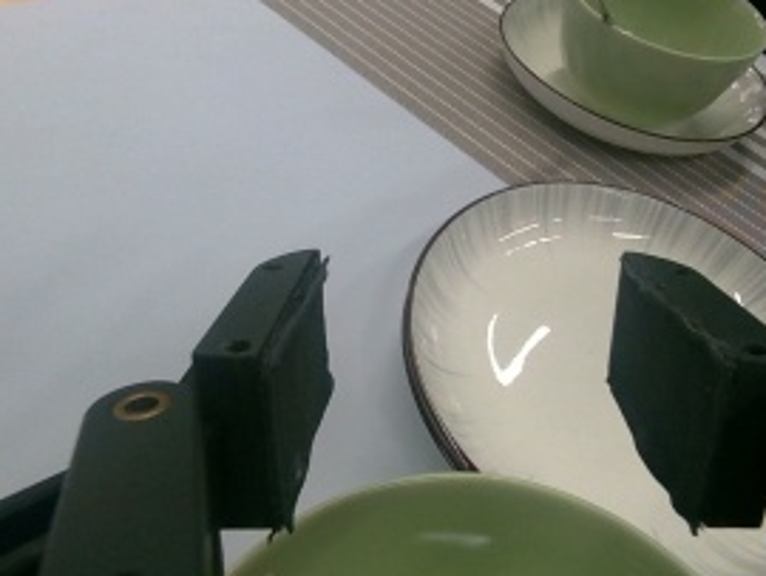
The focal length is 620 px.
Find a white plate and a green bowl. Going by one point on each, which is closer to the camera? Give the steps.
White plate: pixel (517, 273), depth ~ 27.8 cm
Green bowl: pixel (463, 560), depth ~ 14.4 cm
Comparison: 14.4 < 27.8
Closer to the camera: green bowl
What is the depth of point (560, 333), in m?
0.267
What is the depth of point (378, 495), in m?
0.130
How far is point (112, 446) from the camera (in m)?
0.067
